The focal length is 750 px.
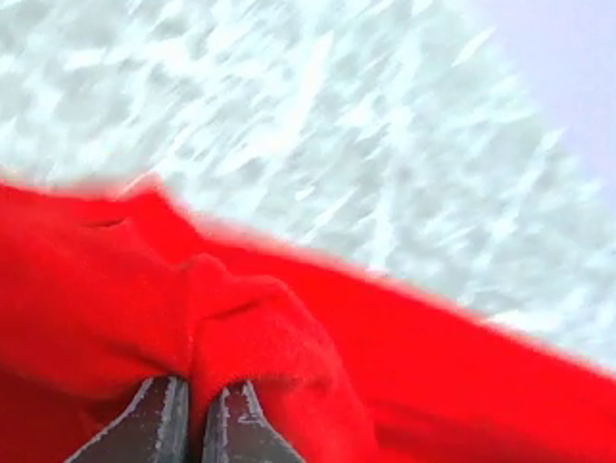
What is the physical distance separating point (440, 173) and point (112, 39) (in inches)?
13.03

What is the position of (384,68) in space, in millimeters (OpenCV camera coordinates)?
(62, -134, 642)

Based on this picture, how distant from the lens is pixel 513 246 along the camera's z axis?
2.465ft

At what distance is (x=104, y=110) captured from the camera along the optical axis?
0.445 meters

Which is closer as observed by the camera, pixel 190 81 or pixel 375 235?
pixel 190 81

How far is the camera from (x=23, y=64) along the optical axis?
0.412m

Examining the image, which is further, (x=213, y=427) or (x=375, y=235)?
(x=375, y=235)

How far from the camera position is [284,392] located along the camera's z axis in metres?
0.148

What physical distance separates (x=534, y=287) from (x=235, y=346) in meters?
0.681

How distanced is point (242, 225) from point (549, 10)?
39.2 cm

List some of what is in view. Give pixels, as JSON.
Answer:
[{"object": "cloth", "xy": [89, 298]}]

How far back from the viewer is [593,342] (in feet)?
2.783

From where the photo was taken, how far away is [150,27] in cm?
47.8

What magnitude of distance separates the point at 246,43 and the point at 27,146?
0.620 feet

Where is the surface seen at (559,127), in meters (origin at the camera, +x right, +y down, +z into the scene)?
(0.267, -0.109, 0.838)

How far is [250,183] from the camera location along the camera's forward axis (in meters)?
0.520

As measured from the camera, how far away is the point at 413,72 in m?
0.670

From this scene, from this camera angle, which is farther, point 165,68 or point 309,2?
point 309,2
